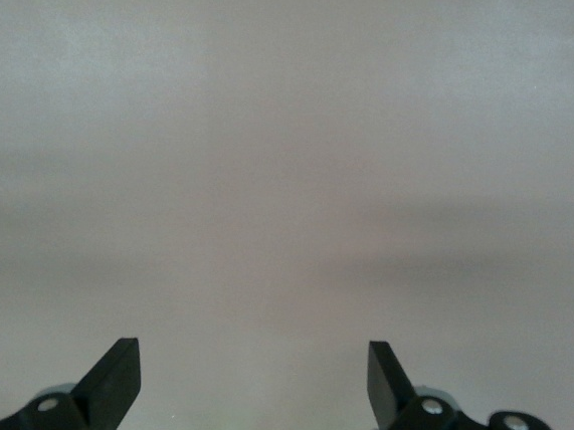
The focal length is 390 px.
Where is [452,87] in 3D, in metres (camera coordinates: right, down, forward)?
(0.214, -0.164, 0.498)

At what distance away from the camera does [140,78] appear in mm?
487

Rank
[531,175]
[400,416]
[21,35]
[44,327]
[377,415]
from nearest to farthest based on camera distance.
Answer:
[400,416] < [377,415] < [21,35] < [531,175] < [44,327]

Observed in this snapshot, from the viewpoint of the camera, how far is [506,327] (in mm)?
582

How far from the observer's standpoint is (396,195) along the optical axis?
0.530m

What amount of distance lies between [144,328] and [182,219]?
6.98 inches

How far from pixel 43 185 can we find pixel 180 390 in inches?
14.14

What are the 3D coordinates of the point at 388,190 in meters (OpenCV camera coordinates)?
(0.138, -0.034, 0.528)

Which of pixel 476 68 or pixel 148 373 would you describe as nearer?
pixel 476 68

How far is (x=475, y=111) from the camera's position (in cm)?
50.5

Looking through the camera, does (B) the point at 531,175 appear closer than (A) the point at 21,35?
No

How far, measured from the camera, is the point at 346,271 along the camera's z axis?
55.6 cm

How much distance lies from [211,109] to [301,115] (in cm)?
11.6

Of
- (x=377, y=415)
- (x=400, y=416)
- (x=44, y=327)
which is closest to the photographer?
(x=400, y=416)

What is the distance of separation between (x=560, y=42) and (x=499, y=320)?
0.389 meters

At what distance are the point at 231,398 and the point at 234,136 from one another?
0.399 meters

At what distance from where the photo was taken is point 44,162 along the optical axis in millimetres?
509

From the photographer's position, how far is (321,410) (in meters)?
0.611

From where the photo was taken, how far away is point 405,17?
18.75 inches

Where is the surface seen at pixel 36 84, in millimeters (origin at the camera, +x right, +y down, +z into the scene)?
(-319, -166, 485)

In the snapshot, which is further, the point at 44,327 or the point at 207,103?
the point at 44,327

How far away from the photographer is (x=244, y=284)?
1.827 feet

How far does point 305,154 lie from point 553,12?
13.96 inches
